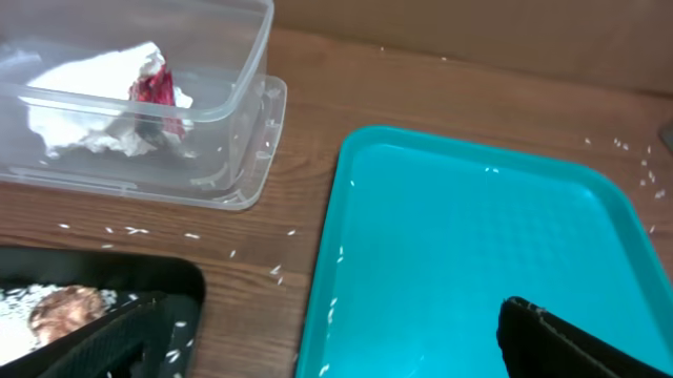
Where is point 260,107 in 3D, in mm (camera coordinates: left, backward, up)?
(85, -376, 91)

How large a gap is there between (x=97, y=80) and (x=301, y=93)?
0.677 feet

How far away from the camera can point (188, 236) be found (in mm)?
278

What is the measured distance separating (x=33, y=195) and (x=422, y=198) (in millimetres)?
341

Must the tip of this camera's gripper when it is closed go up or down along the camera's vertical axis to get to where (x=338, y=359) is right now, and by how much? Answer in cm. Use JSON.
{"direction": "down", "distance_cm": 8.4}

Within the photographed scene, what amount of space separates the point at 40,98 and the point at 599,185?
0.50 m

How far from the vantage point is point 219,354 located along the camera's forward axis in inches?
8.99

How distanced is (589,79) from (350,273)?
508 mm

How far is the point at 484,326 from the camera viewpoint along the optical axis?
0.867ft

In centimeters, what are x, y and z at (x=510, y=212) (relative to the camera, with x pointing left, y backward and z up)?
(-17.3, -34.0, -2.3)

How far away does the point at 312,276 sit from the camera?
27.2cm

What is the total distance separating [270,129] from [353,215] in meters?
0.13

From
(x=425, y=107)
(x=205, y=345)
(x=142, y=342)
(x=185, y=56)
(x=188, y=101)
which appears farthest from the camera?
(x=425, y=107)

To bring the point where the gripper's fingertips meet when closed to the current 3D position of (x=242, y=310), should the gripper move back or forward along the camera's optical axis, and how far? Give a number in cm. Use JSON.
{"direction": "forward", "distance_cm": 15.3}

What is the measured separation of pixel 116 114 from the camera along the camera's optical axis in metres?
0.22

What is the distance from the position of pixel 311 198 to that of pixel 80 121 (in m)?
0.20

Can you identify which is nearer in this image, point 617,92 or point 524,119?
point 524,119

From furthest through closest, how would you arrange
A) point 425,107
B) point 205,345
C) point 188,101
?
1. point 425,107
2. point 188,101
3. point 205,345

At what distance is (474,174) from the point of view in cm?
36.5

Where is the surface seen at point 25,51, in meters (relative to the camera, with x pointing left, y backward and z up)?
(0.341, -0.370, 0.151)

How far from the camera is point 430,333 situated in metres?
0.26

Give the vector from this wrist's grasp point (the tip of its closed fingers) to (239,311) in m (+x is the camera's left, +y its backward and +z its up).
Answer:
(0.071, -0.152, -0.055)

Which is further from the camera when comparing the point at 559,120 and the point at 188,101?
the point at 559,120

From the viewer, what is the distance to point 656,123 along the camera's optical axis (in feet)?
1.58

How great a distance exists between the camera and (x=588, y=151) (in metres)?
0.42

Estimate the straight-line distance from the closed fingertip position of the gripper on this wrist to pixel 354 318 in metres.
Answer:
0.17

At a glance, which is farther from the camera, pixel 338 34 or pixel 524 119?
pixel 338 34
